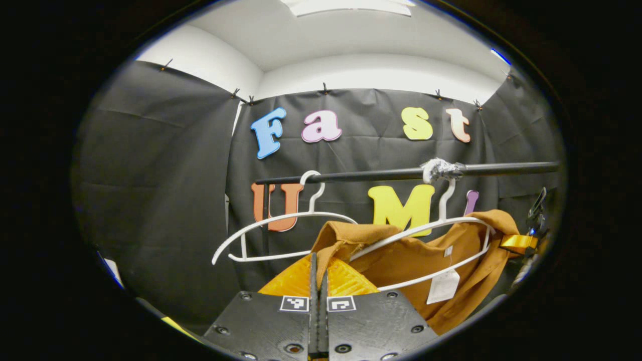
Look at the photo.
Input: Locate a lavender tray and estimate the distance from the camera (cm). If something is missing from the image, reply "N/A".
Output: N/A
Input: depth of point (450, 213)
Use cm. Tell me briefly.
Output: The depth of point (450, 213) is 61.5 centimetres.
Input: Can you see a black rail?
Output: yes
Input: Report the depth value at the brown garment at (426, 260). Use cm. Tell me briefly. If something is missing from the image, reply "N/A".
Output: From the lens, the brown garment at (426, 260) is about 15.0 centimetres away.
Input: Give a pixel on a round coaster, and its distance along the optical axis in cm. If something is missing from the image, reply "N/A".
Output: N/A
